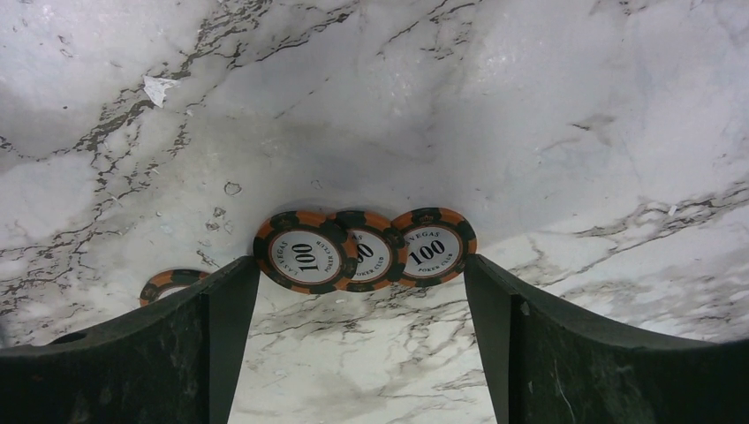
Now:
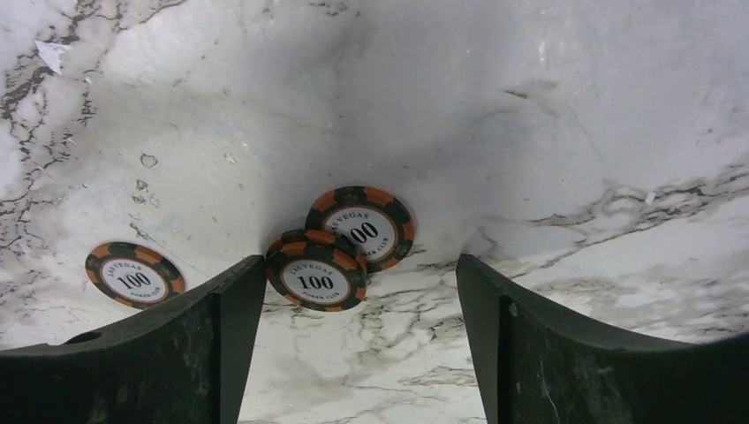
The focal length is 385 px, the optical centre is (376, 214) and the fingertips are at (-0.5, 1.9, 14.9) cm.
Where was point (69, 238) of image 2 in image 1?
[126, 268]
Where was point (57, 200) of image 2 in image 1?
[124, 229]
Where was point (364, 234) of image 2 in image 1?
[432, 251]
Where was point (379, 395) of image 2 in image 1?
[412, 402]
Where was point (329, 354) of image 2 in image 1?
[371, 367]
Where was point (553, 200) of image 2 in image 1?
[596, 214]
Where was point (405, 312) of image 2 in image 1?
[452, 321]
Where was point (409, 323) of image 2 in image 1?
[453, 331]
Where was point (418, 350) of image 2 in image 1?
[457, 355]
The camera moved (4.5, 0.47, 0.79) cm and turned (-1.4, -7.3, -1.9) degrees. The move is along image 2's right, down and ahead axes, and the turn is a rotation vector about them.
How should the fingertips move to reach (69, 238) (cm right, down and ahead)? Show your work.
Same point in image 1: (126, 268)
Lens distortion: small
Without the rotation = (126, 268) rotated by (1.4, 7.3, 1.9) degrees = (190, 248)
Shift in x = 190 − 69 = 121 px
Pixels from centre = 190 − 376 = -186 px
Depth = (focal length × move right − pixels from centre × move ahead) ÷ shift = (385 × 4.5 − (-186) × 0.79) ÷ 121 = (1732.5 − (-146.94)) ÷ 121 = 1879.44 ÷ 121 = 15.5 cm
Right of the camera ≈ -12.6 cm
Down from the camera ≈ 1.0 cm
Offset = (right, down, depth) − fingertips = (-12.6, 1.0, 15.5) − (-0.5, 1.9, 14.9) = (-12.1, -0.9, 0.6) cm
If I closed now, would that point be between the fingertips? no
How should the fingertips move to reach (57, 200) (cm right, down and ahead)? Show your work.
Same point in image 1: (124, 229)
Lens distortion: small
Without the rotation = (124, 229) rotated by (1.4, 7.3, 1.9) degrees = (189, 212)
Shift in x = 189 − 57 = 132 px
Pixels from centre = 189 − 376 = -187 px
Depth = (focal length × move right − pixels from centre × move ahead) ÷ shift = (385 × 4.5 − (-187) × 0.79) ÷ 132 = (1732.5 − (-147.73)) ÷ 132 = 1880.23 ÷ 132 = 14.2 cm
Right of the camera ≈ -12.0 cm
Down from the camera ≈ -0.5 cm
Offset = (right, down, depth) − fingertips = (-12.0, -0.5, 14.2) − (-0.5, 1.9, 14.9) = (-11.5, -2.4, -0.7) cm
If I closed now, would that point be between the fingertips? no
